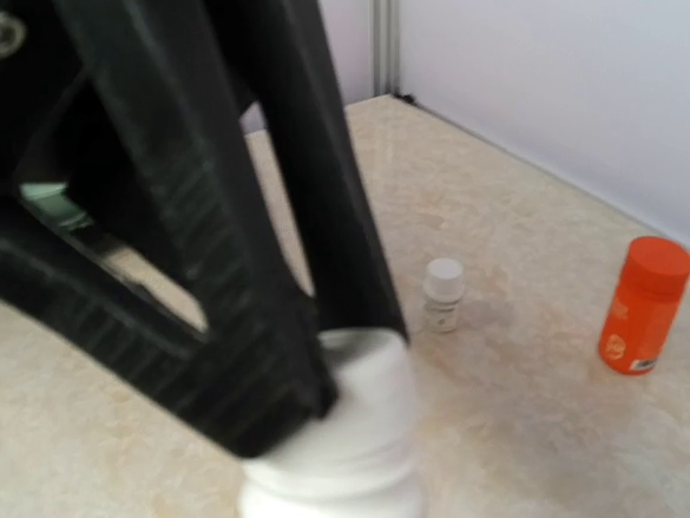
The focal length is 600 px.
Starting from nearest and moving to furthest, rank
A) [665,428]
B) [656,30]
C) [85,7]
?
[85,7], [665,428], [656,30]

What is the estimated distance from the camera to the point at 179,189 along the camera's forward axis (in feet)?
0.22

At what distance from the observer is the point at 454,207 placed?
26.92 inches

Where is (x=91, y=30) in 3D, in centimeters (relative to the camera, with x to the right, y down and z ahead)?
(-2.9, -2.6, 6.3)

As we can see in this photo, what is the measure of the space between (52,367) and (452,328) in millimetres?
352

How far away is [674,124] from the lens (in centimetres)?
60.3

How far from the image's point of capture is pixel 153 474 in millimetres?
407

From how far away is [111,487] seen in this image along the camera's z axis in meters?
0.40

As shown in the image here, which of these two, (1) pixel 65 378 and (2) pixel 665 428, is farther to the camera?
(1) pixel 65 378

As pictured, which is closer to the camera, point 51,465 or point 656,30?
point 51,465

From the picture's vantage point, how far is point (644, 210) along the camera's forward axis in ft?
2.21

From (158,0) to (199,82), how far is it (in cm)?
1.1

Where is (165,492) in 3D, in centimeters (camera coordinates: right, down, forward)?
(-12.5, 16.4, 39.5)

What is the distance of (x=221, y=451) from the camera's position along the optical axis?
0.42 m

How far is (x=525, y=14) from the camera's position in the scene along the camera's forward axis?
722mm

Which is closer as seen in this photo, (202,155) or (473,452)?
(202,155)

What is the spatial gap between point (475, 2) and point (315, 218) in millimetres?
798

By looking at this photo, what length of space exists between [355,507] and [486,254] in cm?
55.6

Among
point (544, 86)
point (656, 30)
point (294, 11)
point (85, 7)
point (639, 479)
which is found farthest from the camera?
point (544, 86)

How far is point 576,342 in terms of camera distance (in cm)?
50.4

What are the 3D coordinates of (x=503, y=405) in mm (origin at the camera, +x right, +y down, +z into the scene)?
(123, 113, 453)

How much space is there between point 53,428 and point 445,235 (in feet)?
1.39
